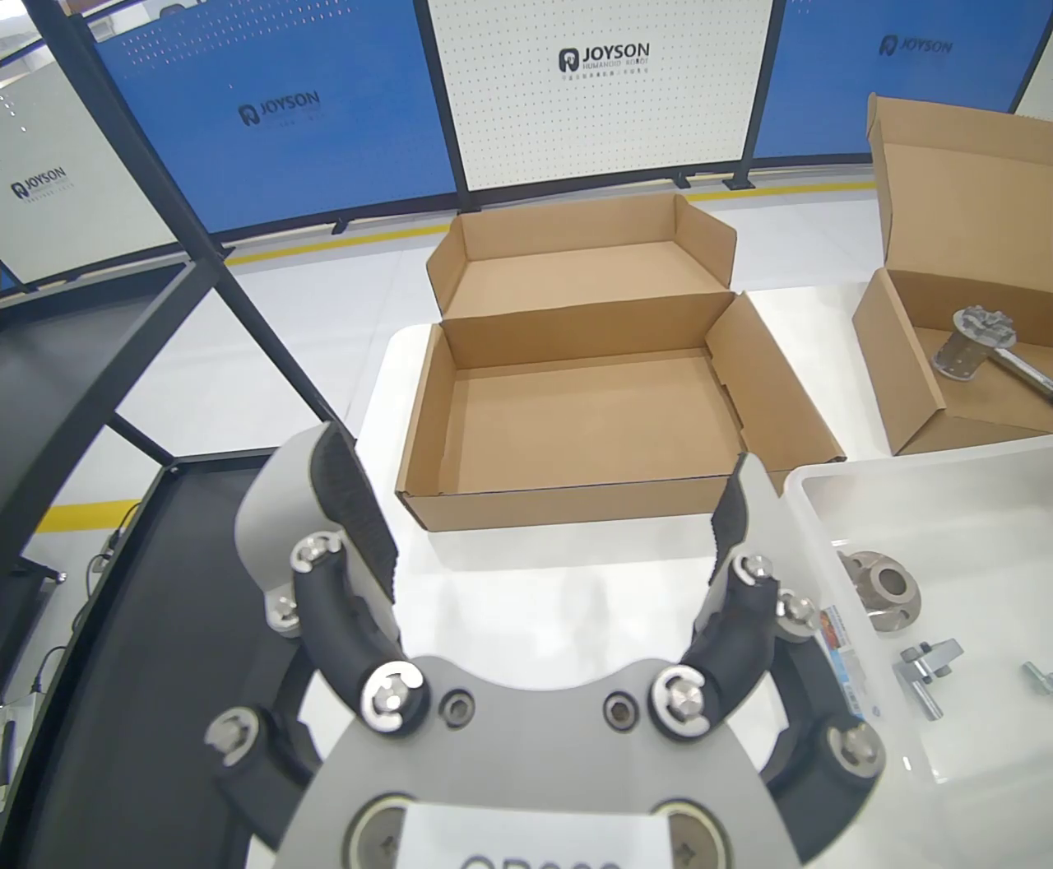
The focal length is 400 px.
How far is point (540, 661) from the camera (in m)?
0.274
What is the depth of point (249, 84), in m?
1.445
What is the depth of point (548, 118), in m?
1.675
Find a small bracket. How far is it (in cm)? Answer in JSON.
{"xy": [925, 667], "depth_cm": 23.2}
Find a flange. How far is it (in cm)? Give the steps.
Location: (884, 586)
Edges: (868, 551), (905, 626)
Apparent size = sqrt((905 - 868)^2 + (626 - 551)^2) = 84 px
Real size: about 5.5 cm
Distance from the camera = focal length * real size / apparent size = 400 * 5.5 / 84 = 26.2 cm
